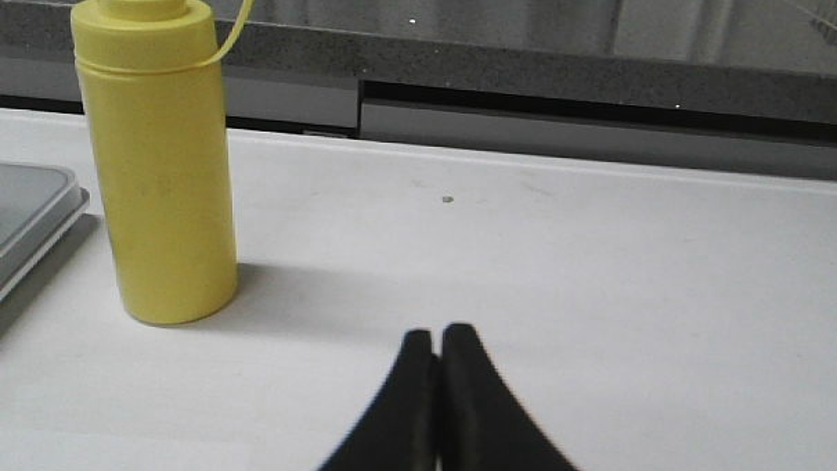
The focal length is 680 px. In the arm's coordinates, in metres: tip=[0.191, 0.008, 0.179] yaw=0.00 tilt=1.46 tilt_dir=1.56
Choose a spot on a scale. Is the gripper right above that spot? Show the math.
Scale: at (42, 198)
Going straight down, the gripper lands: below the picture
Gap right in the picture ≈ -0.229 m
Gap up in the picture ≈ 0.267 m
Picture right, in the arm's axes = (cos(yaw), sin(yaw)) = (cos(0.00), sin(0.00)) = (1.000, 0.000)
Picture up, in the arm's axes = (-sin(yaw), cos(yaw)) = (0.000, 1.000)
Move = gap right · picture right + gap up · picture up = -0.229 · (1.000, 0.000) + 0.267 · (0.000, 1.000) = (-0.229, 0.267) m
Target = tip + move = (0.191, 0.008) + (-0.229, 0.267) = (-0.038, 0.275) m
Length of the move = √((-0.229)² + 0.267²) = 0.352 m
Lined up (within 0.02 m)? 0.352 ≥ 0.02, so no
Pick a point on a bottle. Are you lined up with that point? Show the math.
Bottle: at (148, 56)
Going straight down, the gripper lands: below the picture
Gap right in the picture ≈ -0.128 m
Gap up in the picture ≈ 0.203 m
Picture right, in the arm's axes = (cos(yaw), sin(yaw)) = (cos(0.00), sin(0.00)) = (1.000, 0.000)
Picture up, in the arm's axes = (-sin(yaw), cos(yaw)) = (0.000, 1.000)
Move = gap right · picture right + gap up · picture up = -0.128 · (1.000, 0.000) + 0.203 · (0.000, 1.000) = (-0.128, 0.203) m
Target = tip + move = (0.191, 0.008) + (-0.128, 0.203) = (0.063, 0.211) m
Length of the move = √((-0.128)² + 0.203²) = 0.240 m
Lined up (within 0.02 m)? 0.240 ≥ 0.02, so no
